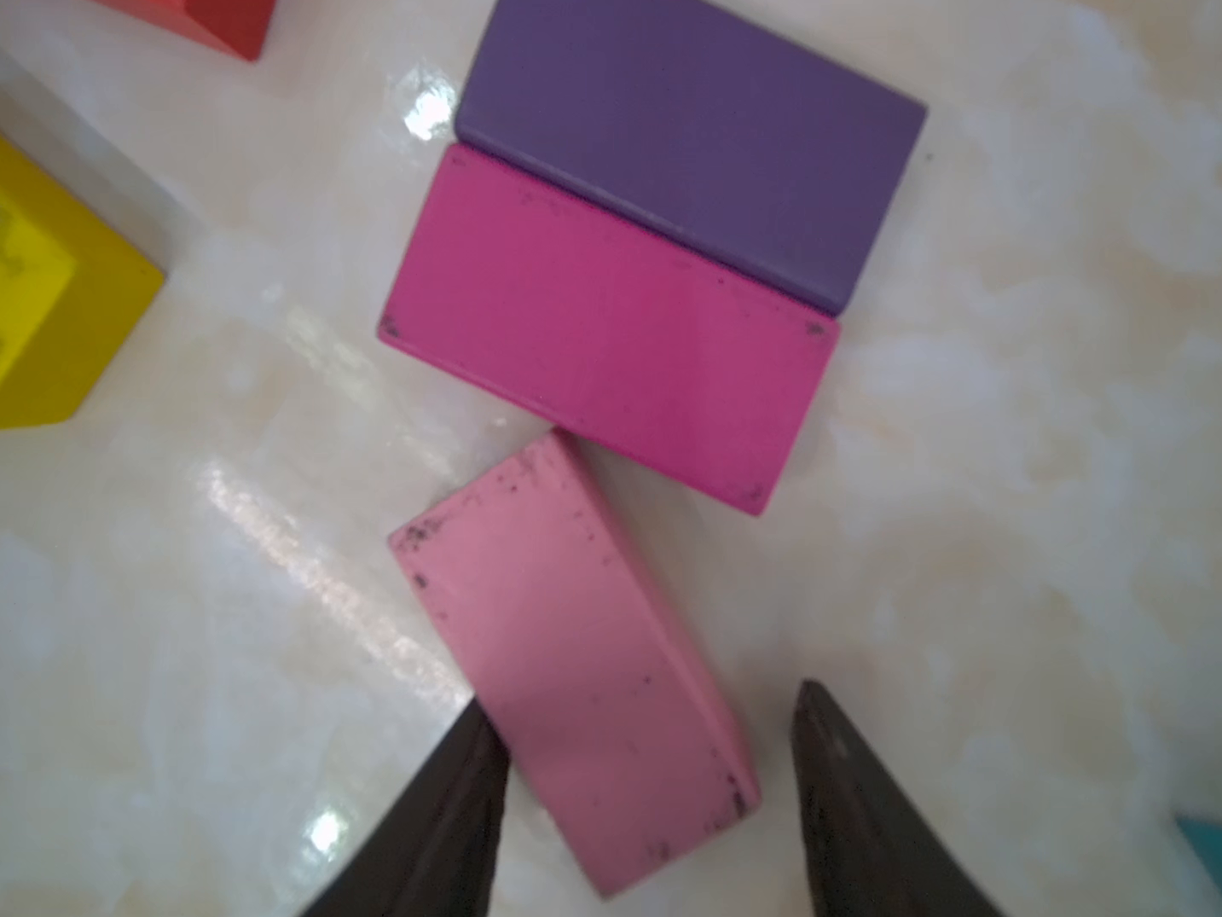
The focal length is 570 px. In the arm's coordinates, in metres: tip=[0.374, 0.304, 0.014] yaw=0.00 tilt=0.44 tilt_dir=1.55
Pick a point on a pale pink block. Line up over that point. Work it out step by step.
Pale pink block: at (568, 642)
Where the gripper would land: (653, 724)
Gap right in the picture ≈ -0.013 m
Gap up in the picture ≈ 0.018 m
Picture right, in the arm's axes = (cos(yaw), sin(yaw)) = (cos(0.00), sin(0.00)) = (1.000, 0.000)
Picture up, in the arm's axes = (-sin(yaw), cos(yaw)) = (0.000, 1.000)
Move = gap right × picture right + gap up × picture up = -0.013 × (1.000, 0.000) + 0.018 × (0.000, 1.000) = (-0.013, 0.018) m
Goal = tip + move = (0.374, 0.304) + (-0.013, 0.018) = (0.361, 0.322) m
Distance to move = √((-0.013)² + 0.018²) = 0.022 m
Already lined up (within 0.02 m)? 0.022 ≥ 0.02, so no
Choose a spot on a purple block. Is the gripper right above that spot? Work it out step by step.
Purple block: at (692, 112)
Where the gripper would land: (653, 724)
Gap right in the picture ≈ 0.005 m
Gap up in the picture ≈ 0.088 m
Picture right, in the arm's axes = (cos(yaw), sin(yaw)) = (cos(0.00), sin(0.00)) = (1.000, 0.000)
Picture up, in the arm's axes = (-sin(yaw), cos(yaw)) = (0.000, 1.000)
Move = gap right × picture right + gap up × picture up = 0.005 × (1.000, 0.000) + 0.088 × (0.000, 1.000) = (0.005, 0.088) m
Goal = tip + move = (0.374, 0.304) + (0.005, 0.088) = (0.379, 0.392) m
Distance to move = √(0.005² + 0.088²) = 0.088 m
Lined up (within 0.02 m)? 0.088 ≥ 0.02, so no
